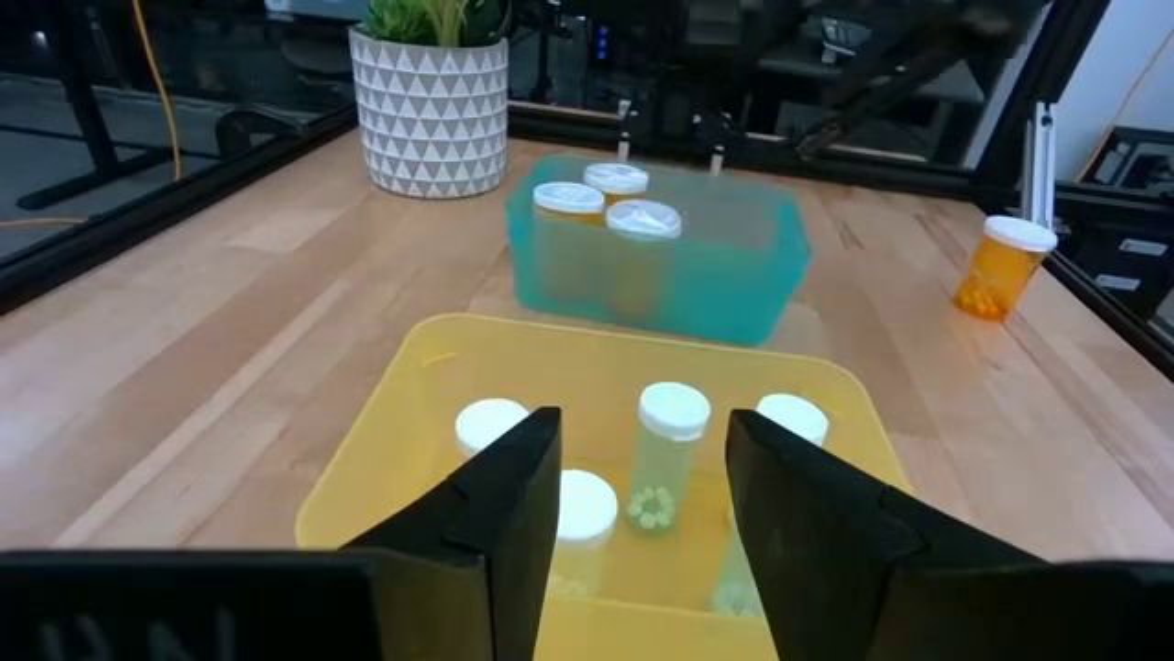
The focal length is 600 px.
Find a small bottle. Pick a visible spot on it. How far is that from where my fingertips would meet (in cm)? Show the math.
Where the fingertips would meet: at (647, 441), depth ≈ 11.0 cm
Small bottle: at (674, 406), depth ≈ 22.6 cm
Ahead = object depth - fingertip depth = 22.6 - 11.0 = 11.6 cm
Right of the fingertips ≈ 2.1 cm
Down from the fingertips ≈ 0.7 cm
Distance = √(ahead² + right² + down²) = √(11.6² + 2.1² + 0.7²) = 11.8 cm
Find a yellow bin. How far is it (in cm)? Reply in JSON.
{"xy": [470, 358], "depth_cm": 26.3}
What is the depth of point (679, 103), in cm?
66.3
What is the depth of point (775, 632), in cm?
8.5
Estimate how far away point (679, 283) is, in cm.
36.4
